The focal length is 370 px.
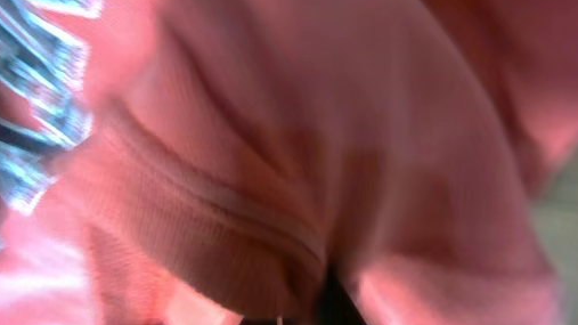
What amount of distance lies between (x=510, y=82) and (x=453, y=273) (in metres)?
0.066

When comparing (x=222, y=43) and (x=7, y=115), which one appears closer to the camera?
(x=222, y=43)

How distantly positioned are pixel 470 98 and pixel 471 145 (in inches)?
0.59

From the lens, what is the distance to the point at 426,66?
0.112 metres

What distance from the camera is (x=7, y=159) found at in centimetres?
16.9

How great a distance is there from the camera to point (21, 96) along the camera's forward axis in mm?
156

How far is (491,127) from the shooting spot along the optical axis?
11.7 centimetres

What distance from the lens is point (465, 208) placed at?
4.81 inches

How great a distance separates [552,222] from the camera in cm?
13.0

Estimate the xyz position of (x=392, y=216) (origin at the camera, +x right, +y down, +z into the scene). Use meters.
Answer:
(0.034, 0.017, 0.119)

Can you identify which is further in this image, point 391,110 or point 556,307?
point 556,307

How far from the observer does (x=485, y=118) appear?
0.380 feet

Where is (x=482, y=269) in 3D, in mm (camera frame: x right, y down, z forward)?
(68, 38, 128)

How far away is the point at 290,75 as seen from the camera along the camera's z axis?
117 millimetres

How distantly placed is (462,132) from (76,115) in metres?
0.146

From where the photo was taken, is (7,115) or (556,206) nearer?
(556,206)

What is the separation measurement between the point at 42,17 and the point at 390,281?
0.160 m

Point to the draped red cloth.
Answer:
[278,124]
